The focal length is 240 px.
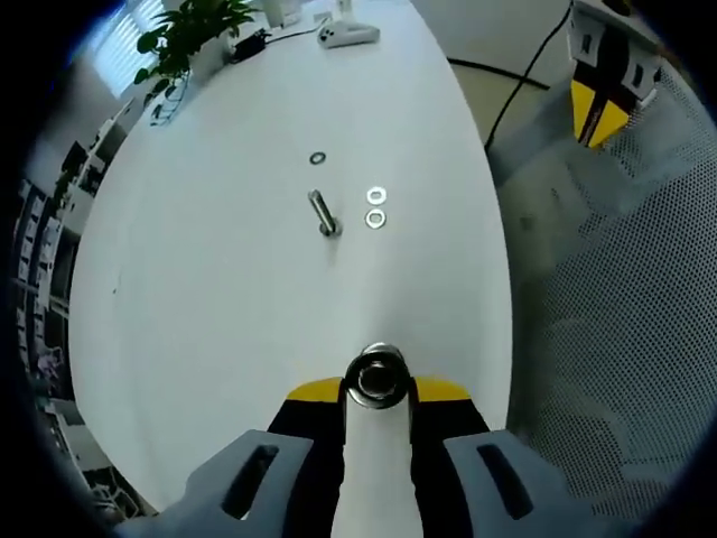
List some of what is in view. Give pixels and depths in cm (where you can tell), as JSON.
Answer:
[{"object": "plant", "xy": [185, 34]}, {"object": "white table", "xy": [224, 314], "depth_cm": 20.3}]

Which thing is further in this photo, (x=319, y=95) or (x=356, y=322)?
(x=319, y=95)

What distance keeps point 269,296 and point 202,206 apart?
172 millimetres

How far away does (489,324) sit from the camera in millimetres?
185

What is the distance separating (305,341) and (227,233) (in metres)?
0.15

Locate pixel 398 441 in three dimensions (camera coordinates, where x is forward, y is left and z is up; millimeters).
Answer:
(165, -21, -145)

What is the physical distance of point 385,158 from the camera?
0.23 m

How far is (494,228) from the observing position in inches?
8.10

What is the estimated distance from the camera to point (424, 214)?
0.702 feet

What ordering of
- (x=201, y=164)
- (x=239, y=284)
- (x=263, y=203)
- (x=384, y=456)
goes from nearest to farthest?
1. (x=384, y=456)
2. (x=239, y=284)
3. (x=263, y=203)
4. (x=201, y=164)

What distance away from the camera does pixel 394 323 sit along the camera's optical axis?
191 mm

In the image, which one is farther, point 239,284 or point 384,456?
point 239,284

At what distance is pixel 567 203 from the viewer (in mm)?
159

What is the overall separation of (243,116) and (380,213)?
12.35 inches

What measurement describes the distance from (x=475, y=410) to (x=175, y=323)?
12.04 inches

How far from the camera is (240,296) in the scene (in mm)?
206

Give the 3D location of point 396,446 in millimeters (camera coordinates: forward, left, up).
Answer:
(164, -20, -151)

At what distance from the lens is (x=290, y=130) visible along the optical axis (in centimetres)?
26.1
